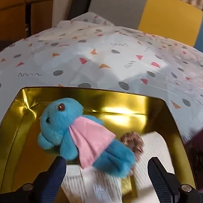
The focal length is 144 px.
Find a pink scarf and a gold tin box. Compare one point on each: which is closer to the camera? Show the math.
Pink scarf: pixel (79, 136), depth ~ 18.3 cm
Gold tin box: pixel (14, 125), depth ~ 20.9 cm
Depths: 18.3 < 20.9
Answer: pink scarf
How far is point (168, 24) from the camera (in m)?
0.692
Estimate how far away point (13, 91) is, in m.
0.286
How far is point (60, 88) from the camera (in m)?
0.242
